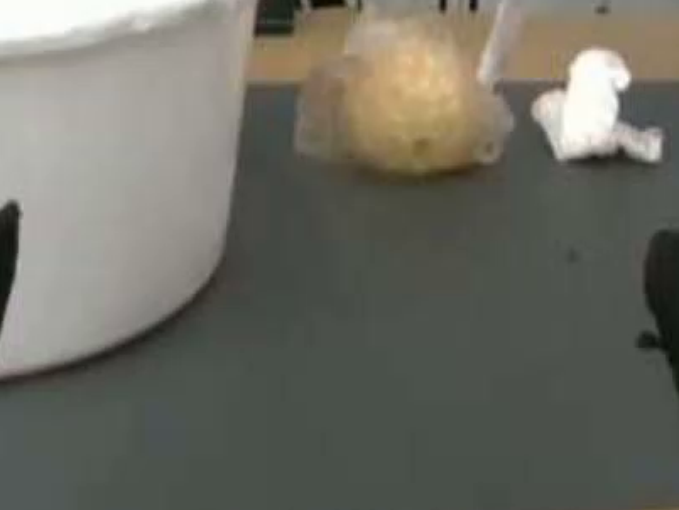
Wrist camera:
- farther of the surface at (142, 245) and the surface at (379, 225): the surface at (379, 225)
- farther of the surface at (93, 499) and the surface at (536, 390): the surface at (536, 390)
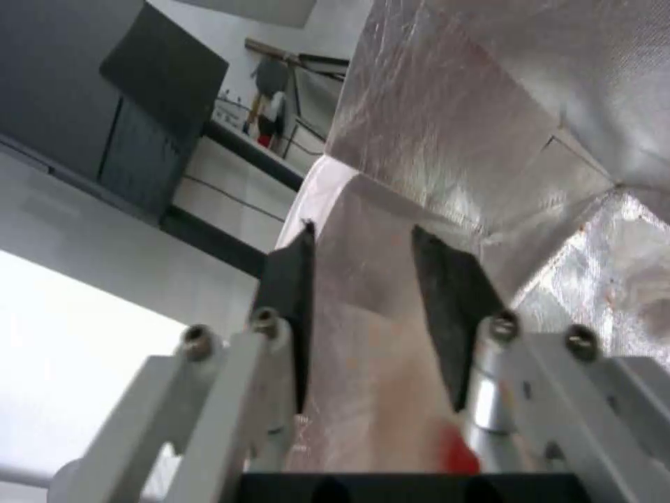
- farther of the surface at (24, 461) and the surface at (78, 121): the surface at (24, 461)
